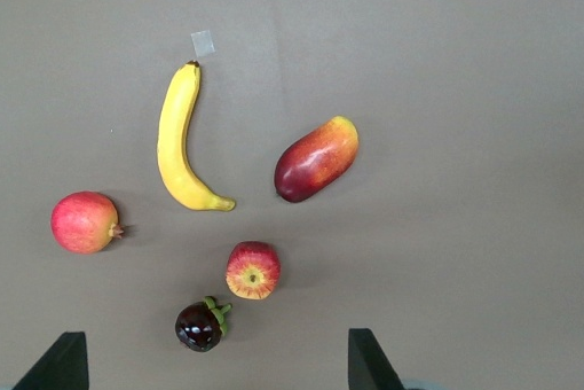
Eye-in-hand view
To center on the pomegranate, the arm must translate left.
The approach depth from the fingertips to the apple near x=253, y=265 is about 35.6 cm.
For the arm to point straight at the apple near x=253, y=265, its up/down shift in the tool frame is 7.9 cm down.
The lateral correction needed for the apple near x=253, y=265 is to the right.
